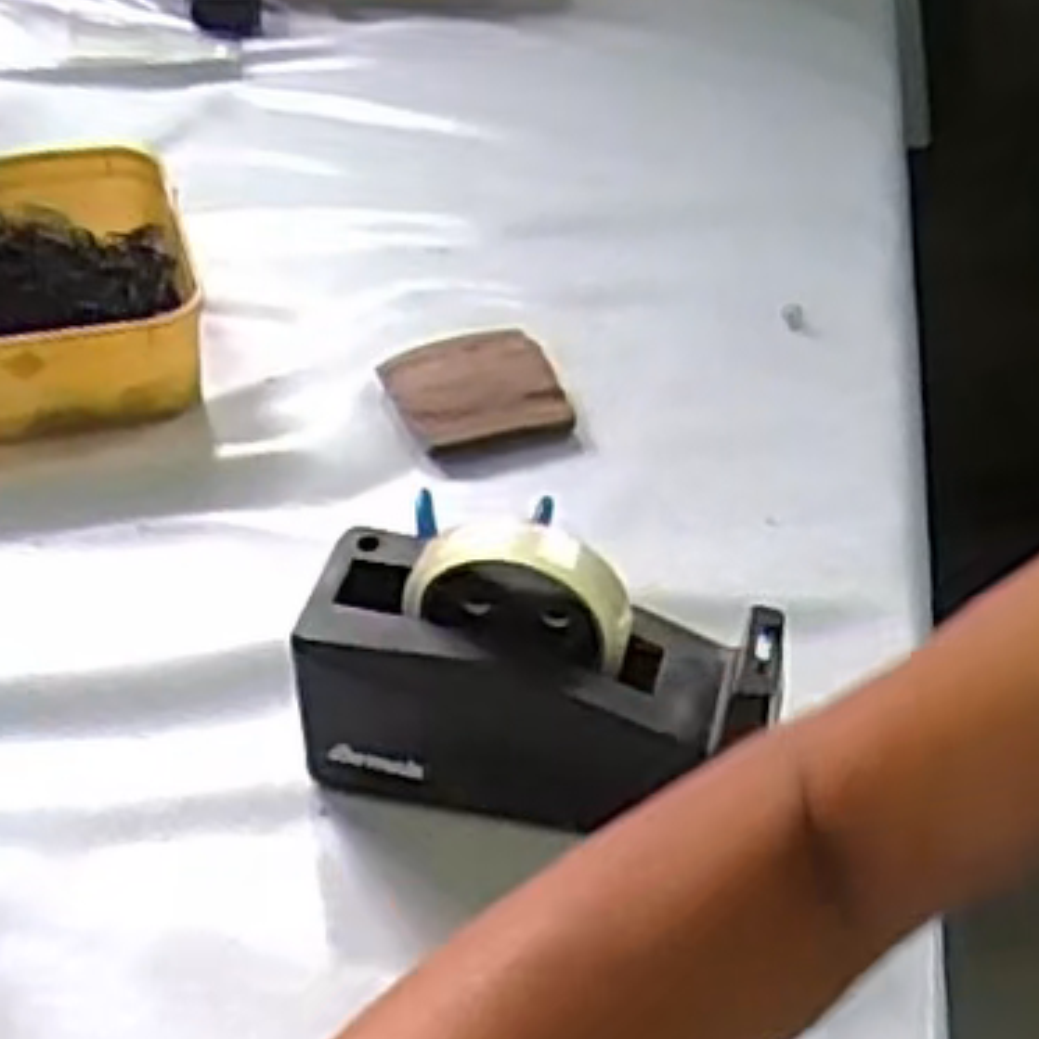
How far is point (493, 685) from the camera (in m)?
0.64
